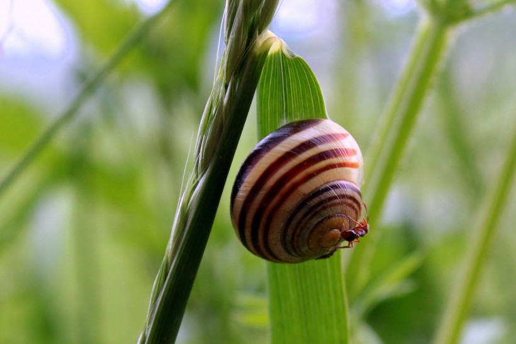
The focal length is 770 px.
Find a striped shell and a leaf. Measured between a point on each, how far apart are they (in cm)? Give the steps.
Striped shell: at (299, 191), depth ≈ 10.2 cm
Leaf: at (287, 91), depth ≈ 10.0 cm
Difference across the image ≈ 1.3 cm
Depth difference = 10.2 − 10.0 = 0.2 cm
Straight-line distance = √(difference across the image² + depth difference²) = √(1.3² + 0.2²) = 1.3 cm
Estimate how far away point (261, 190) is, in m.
0.100
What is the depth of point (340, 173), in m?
0.106
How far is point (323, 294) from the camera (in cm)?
10.4
